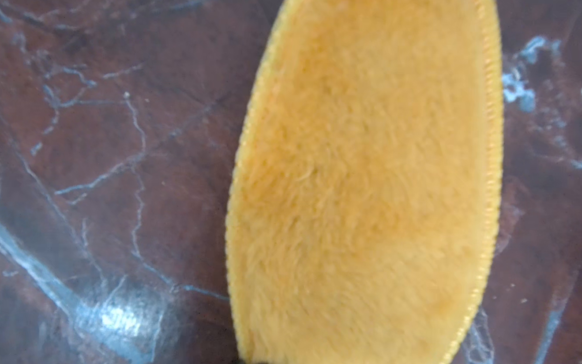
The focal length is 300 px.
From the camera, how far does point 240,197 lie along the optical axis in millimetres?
85

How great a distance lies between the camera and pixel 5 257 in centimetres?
7.6

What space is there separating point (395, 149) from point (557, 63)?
0.054 m

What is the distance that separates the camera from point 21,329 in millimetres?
78

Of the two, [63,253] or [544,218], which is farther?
[544,218]

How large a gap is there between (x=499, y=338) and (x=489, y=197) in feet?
0.155

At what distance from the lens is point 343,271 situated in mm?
92

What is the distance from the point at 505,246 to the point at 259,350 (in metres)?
0.086

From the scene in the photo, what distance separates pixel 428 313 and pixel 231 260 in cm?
6.6

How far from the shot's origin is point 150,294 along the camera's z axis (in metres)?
0.084

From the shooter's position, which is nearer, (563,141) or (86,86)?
(86,86)

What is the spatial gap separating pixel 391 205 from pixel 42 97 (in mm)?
104

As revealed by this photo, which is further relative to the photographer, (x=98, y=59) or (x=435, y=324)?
(x=435, y=324)

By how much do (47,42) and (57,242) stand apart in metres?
0.052

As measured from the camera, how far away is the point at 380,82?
0.090 m

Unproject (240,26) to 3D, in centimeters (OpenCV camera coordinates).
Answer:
(-1.5, -4.0, 8.5)

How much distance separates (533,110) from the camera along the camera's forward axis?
0.335ft

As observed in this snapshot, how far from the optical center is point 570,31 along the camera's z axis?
0.334ft

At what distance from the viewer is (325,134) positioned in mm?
88

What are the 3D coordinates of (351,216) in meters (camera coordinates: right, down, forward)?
(0.017, 0.010, 0.092)

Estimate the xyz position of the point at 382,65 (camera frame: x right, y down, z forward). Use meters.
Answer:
(0.025, -0.030, 0.090)
